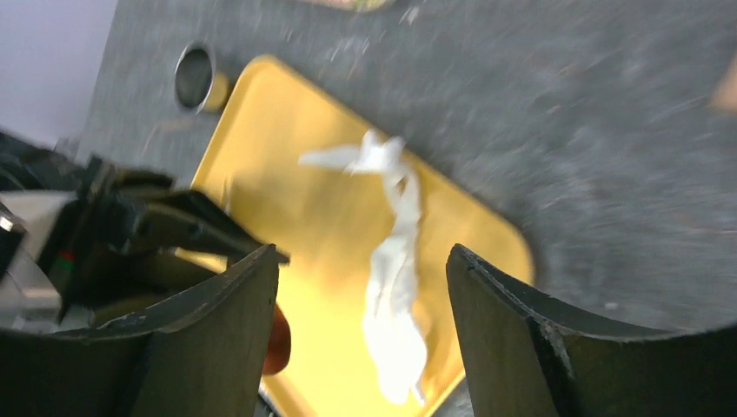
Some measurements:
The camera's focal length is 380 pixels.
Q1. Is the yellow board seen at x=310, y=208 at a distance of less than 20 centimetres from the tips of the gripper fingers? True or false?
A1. True.

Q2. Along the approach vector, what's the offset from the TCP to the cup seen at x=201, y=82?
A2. 25.0 centimetres.

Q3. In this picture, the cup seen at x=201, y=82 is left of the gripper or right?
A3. Left.

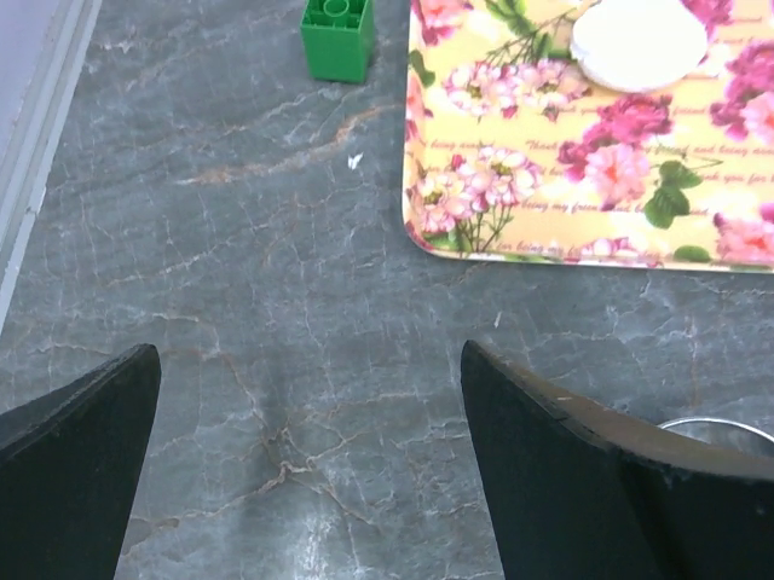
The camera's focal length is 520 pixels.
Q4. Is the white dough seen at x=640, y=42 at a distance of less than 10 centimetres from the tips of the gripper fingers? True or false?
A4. False.

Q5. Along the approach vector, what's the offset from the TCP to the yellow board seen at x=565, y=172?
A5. 13.1 centimetres.

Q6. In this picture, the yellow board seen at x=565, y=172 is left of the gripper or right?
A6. Right.

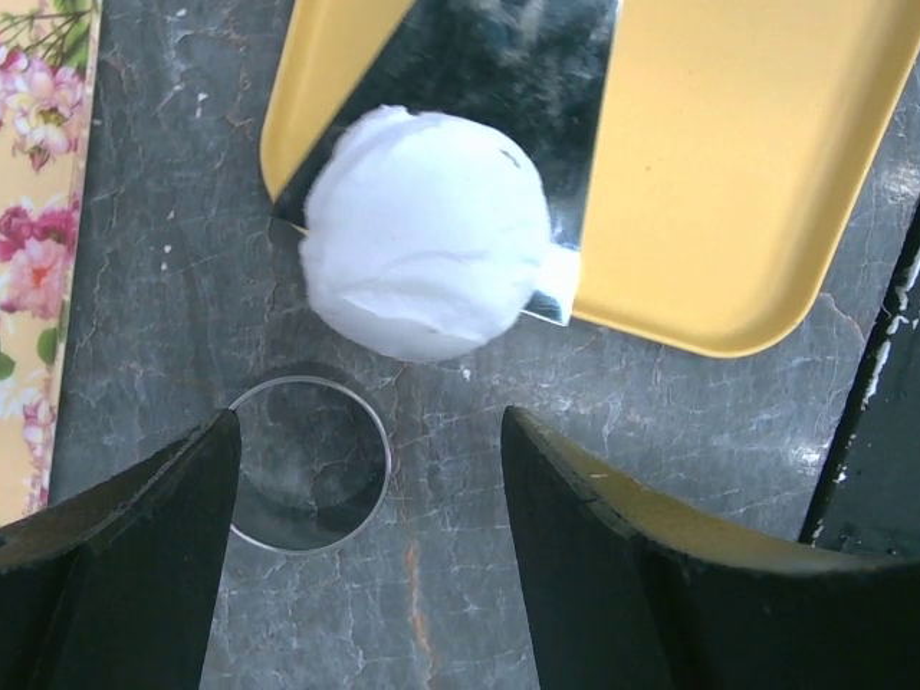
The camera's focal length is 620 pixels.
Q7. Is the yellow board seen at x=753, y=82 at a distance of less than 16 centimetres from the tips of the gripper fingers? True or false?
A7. False.

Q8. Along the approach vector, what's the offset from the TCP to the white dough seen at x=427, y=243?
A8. 2.2 centimetres.

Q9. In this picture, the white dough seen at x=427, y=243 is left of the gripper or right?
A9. Right.

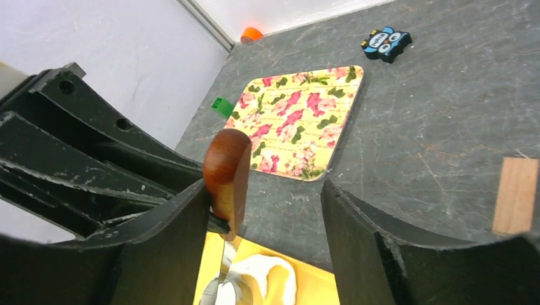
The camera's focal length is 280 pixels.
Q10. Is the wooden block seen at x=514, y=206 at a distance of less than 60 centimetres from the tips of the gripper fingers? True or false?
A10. True.

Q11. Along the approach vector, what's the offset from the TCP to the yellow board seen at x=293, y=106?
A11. 31.5 centimetres.

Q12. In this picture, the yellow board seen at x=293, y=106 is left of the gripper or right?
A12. Right.

